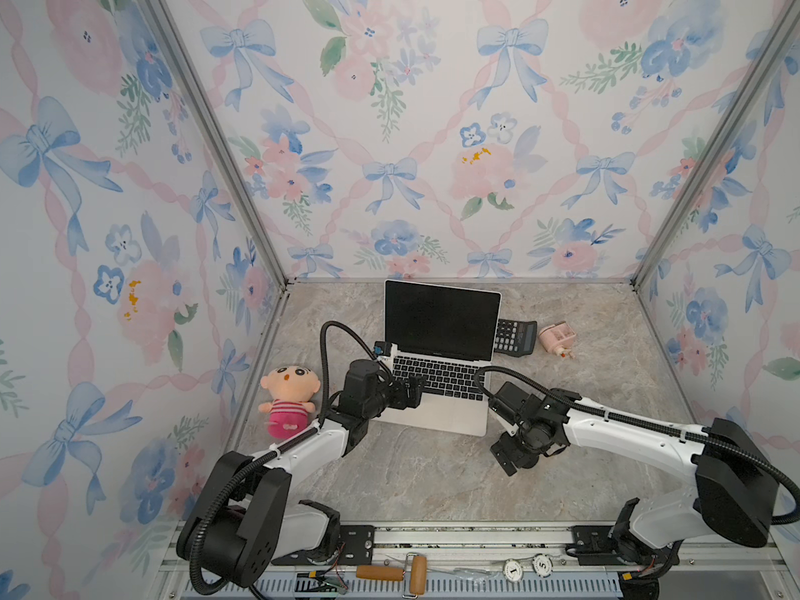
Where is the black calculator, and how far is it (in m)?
(511, 336), 1.061 m
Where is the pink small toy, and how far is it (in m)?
(559, 337), 1.024 m
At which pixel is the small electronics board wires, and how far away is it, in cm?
(329, 578), 72.9 cm
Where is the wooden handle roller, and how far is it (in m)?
(415, 567), 0.715 m
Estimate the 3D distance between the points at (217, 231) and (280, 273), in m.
0.302
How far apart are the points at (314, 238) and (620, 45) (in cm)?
89.6
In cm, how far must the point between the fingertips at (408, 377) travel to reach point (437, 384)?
11.1
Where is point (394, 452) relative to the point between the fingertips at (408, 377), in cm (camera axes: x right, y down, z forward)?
-3.2, 17.3, -1.6
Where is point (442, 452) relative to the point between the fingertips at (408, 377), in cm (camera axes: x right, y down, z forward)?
8.1, 17.3, -1.7
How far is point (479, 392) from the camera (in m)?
0.962
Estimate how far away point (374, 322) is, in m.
1.117
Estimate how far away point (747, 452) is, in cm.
45.0
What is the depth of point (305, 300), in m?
1.178
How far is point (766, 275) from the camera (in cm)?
78.2
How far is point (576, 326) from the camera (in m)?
1.118
